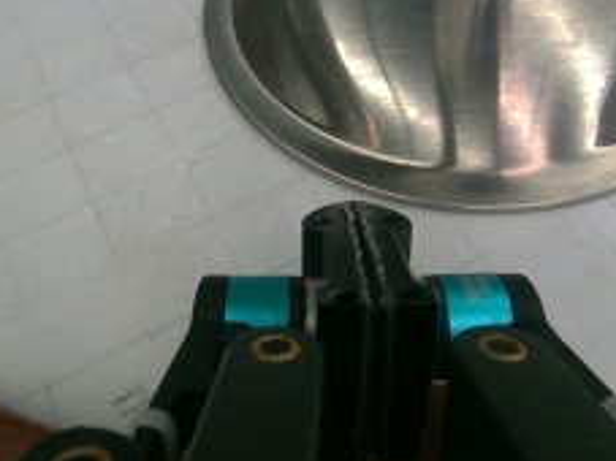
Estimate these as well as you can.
<question>Is the camera closer to the spot at pixel (367,47) than to the spot at pixel (109,391)?</question>
<answer>no</answer>
<question>how far away is the spot at pixel (291,193) from the camera in this shot
Round it.</question>
<answer>6 inches</answer>
<question>How much larger is the depth of the spot at pixel (28,20) than that of the spot at pixel (525,202)? Round it.</question>
<answer>2 inches</answer>
<question>How far from the camera would you say the spot at pixel (191,229) is? Round it.</question>
<answer>5 inches</answer>
